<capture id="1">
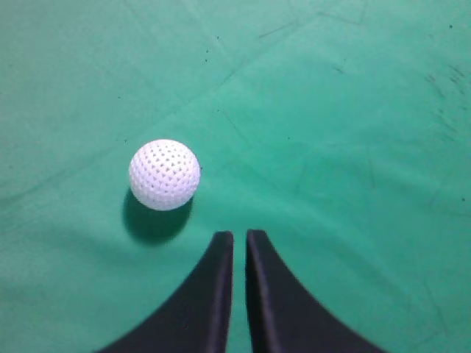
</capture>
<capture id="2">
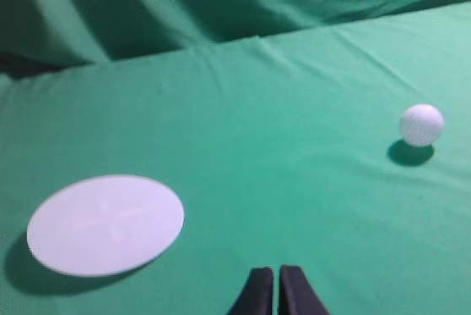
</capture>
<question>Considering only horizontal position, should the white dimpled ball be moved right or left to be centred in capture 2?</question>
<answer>left</answer>
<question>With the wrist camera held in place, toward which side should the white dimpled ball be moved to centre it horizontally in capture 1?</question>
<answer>right</answer>
